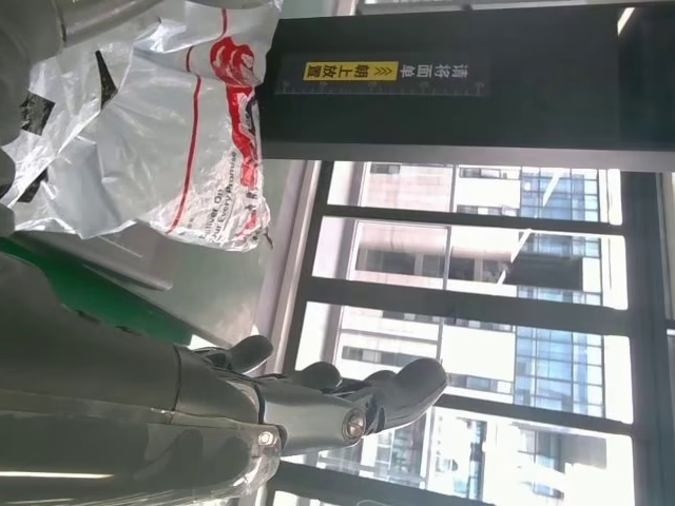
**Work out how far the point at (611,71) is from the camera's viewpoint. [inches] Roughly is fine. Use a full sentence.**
The camera sees the point at (611,71) at a depth of 14 inches.

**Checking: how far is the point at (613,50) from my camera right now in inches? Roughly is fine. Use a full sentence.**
Along the camera's viewing axis, the point at (613,50) is 14 inches out.

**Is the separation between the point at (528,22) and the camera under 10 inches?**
nope

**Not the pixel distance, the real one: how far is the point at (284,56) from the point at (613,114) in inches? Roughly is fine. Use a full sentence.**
From the point at (284,56) to the point at (613,114) it is 11 inches.

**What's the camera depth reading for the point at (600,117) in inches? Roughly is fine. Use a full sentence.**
Relative to the camera, the point at (600,117) sits at a depth of 14 inches.

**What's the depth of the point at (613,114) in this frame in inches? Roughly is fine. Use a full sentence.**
The distance from the camera to the point at (613,114) comes out to 14 inches.

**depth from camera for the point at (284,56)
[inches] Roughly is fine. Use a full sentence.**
Looking through the camera, the point at (284,56) is about 17 inches away.

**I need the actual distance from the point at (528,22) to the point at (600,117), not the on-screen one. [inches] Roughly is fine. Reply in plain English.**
Straight-line distance, the point at (528,22) to the point at (600,117): 4 inches.

